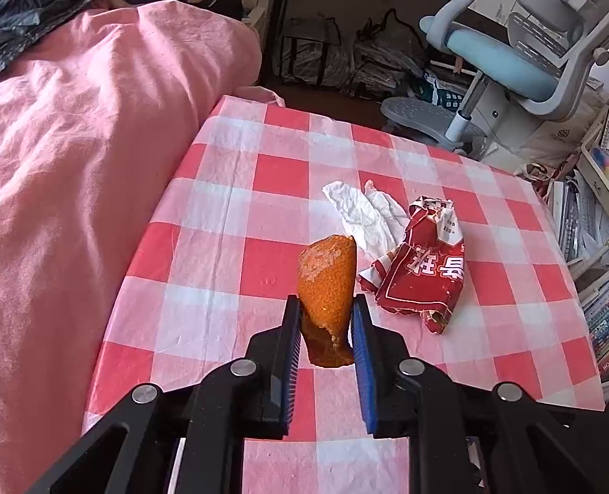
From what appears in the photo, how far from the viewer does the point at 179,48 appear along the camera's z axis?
0.357 m

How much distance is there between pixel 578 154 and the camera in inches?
28.17

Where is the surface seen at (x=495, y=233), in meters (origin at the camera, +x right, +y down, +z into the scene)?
(0.232, -0.013, 0.349)

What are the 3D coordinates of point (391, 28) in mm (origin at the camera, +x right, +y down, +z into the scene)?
(390, -996, 1206)

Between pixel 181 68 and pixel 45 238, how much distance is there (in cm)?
27.7

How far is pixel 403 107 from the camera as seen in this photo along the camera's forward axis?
0.991 meters

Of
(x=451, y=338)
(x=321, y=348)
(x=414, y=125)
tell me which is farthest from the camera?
(x=414, y=125)

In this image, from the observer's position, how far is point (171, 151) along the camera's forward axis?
31.0 centimetres

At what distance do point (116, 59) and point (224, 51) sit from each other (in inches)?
6.77

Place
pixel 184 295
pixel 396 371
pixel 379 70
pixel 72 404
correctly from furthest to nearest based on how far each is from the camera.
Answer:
pixel 379 70, pixel 184 295, pixel 72 404, pixel 396 371

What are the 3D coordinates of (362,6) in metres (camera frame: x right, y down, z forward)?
(0.259, -1.133, 1.212)

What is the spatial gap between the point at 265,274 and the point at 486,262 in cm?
23.9

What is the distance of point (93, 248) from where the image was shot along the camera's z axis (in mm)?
215

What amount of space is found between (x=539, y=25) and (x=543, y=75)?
0.123 metres

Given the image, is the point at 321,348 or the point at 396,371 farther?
the point at 321,348

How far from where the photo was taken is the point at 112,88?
276 millimetres

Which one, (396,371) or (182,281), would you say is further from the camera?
(182,281)

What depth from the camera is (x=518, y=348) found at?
26.2 cm

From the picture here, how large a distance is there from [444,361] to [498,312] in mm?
93

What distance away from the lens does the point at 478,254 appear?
1.064ft

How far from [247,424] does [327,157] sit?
1.068 ft

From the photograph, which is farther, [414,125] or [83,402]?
[414,125]

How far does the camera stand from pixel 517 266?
0.326 meters
